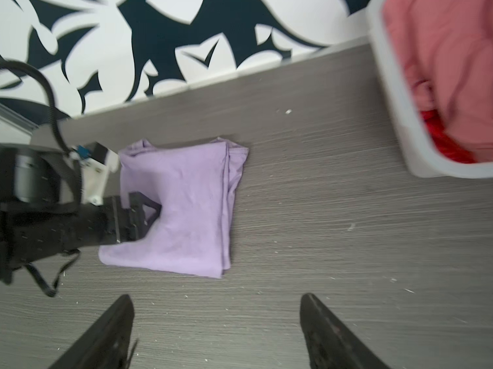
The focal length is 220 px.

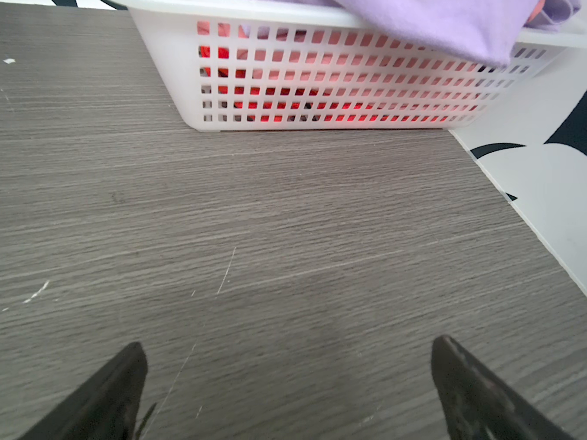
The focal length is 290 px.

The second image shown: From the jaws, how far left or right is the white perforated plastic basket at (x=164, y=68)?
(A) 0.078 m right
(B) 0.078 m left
(B) 0.078 m left
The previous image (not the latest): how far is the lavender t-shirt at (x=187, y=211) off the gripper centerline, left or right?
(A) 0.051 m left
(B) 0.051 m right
(A) 0.051 m left
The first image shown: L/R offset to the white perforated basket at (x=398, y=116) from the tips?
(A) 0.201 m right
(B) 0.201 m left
(A) 0.201 m right
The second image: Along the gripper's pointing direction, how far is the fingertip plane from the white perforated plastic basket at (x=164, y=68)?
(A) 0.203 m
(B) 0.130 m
(B) 0.130 m
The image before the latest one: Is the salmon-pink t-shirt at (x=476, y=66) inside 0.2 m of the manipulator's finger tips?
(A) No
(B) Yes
(A) No
